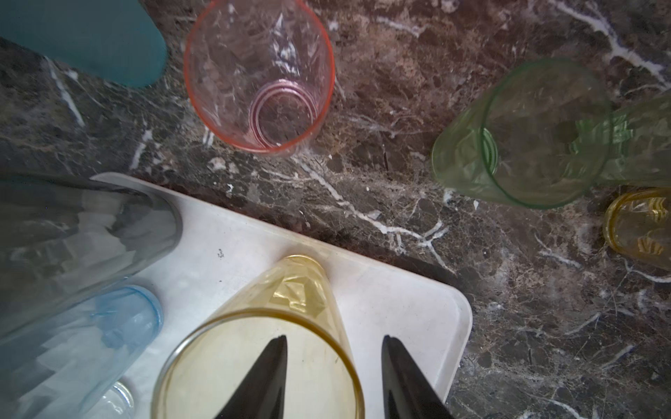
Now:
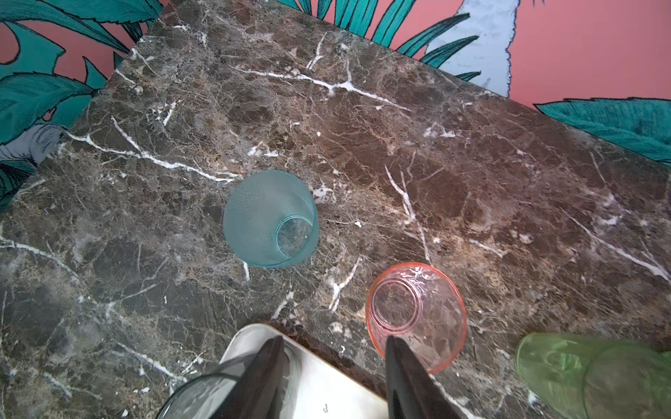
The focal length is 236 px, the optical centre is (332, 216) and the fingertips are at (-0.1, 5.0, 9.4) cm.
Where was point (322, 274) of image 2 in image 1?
[185, 100]
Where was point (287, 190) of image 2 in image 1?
out of view
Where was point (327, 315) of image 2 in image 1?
[202, 151]
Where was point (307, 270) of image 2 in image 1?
[163, 97]
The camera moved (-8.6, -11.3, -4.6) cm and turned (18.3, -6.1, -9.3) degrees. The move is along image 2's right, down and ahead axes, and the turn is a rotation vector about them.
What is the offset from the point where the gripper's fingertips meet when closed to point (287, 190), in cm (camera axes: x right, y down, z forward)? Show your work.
In image 1: out of view, so can't triangulate
Depth ≈ 20.6 cm
Right of the camera ≈ -4.0 cm
Down from the camera ≈ -2.1 cm
From the fingertips = (right, down, depth) - fingertips = (-4.0, -2.1, 20.6) - (-0.1, 5.0, 9.4) = (-3.9, -7.1, 11.2) cm
Between the fingers? no
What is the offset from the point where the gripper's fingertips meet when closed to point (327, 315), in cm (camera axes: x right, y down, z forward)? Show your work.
In image 1: (202, 151)
Lens distortion: small, but non-square pixels can throw off triangulation
Depth ≈ 28.8 cm
Right of the camera ≈ -0.7 cm
Down from the camera ≈ 11.3 cm
From the fingertips = (right, down, depth) - fingertips = (-0.7, 11.3, 28.8) - (-0.1, 5.0, 9.4) = (-0.6, 6.3, 19.4) cm
Between the fingers? no
